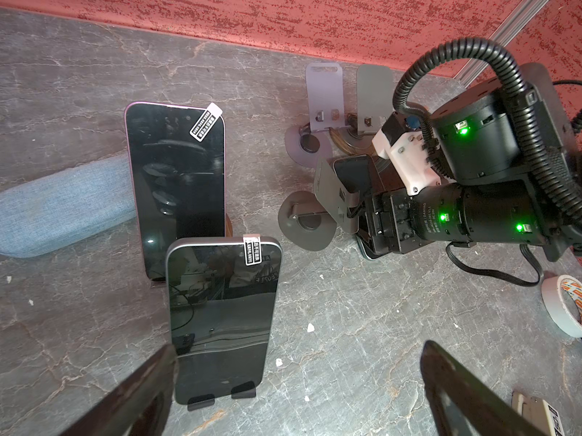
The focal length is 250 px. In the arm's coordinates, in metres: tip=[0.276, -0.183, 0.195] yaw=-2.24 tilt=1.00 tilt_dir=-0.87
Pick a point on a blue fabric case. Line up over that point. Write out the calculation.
Blue fabric case: pixel (65, 206)
Where the gripper would land: (250, 360)
Gap right in the picture ≈ -0.181 m
Gap up in the picture ≈ 0.122 m
Picture right, in the arm's axes = (cos(yaw), sin(yaw)) = (cos(-2.24), sin(-2.24)) = (-0.620, -0.784)
Picture up, in the arm's axes = (-sin(yaw), cos(yaw)) = (0.784, -0.620)
Move = gap right × picture right + gap up × picture up = -0.181 × (-0.620, -0.784) + 0.122 × (0.784, -0.620) = (0.208, 0.066) m
Goal = tip + move = (0.276, -0.183) + (0.208, 0.066) = (0.484, -0.117) m
Distance to move = √(0.208² + 0.066²) = 0.218 m
Lined up to begin with (within 0.02 m)? 0.218 ≥ 0.02, so no
